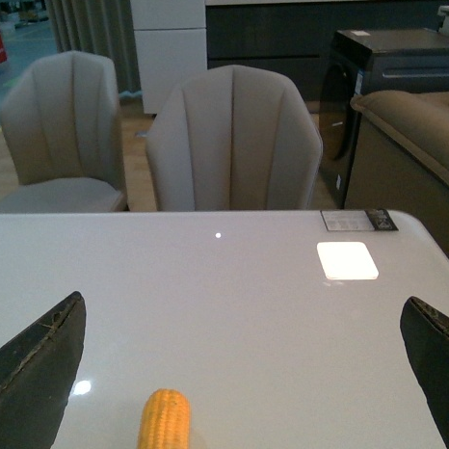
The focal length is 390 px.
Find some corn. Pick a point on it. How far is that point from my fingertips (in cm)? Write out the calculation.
Where the fingertips would meet: pixel (241, 308), depth ~ 10.0 cm
Corn: pixel (165, 422), depth ~ 36.5 cm
Forward = object depth - fingertip depth = 36.5 - 10.0 = 26.5 cm
Right of the fingertips ~ -5.2 cm
Down from the fingertips ~ 16.9 cm
Total distance = sqrt(forward**2 + right**2 + down**2) = sqrt(26.5**2 + (-5.2)**2 + 16.9**2) = 31.9 cm
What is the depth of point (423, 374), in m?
0.090
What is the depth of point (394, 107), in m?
1.486
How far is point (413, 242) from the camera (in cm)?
71.0
